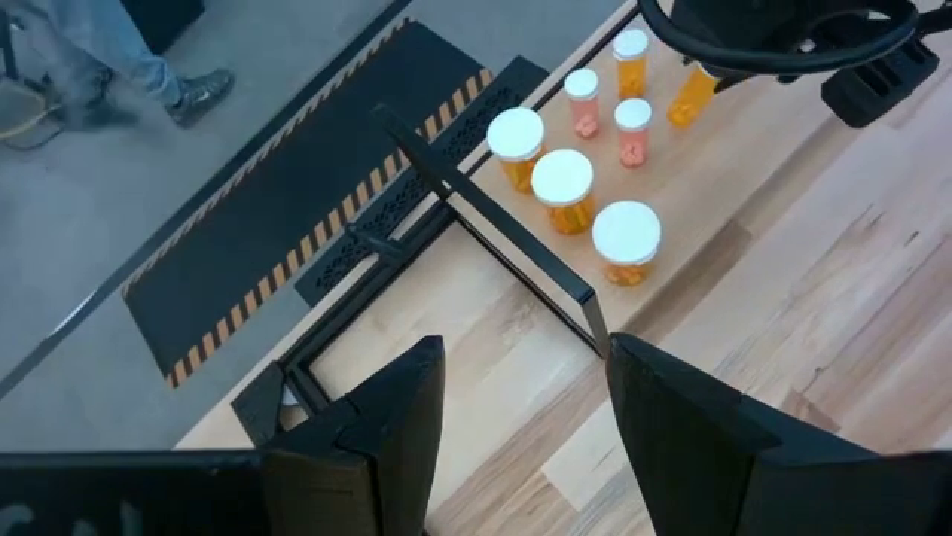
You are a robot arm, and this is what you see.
Operator: Which of right or left would make the claim 'the small pale bottle located at (563, 173) isn't on the gripper's ___' the truth, judging by the camera view?
Robot: Left
Operator: If this photo were printed on thin paper, held up to a light and viewed from the back, on which side would the white cap located at (626, 230) be: left or right?
Robot: Left
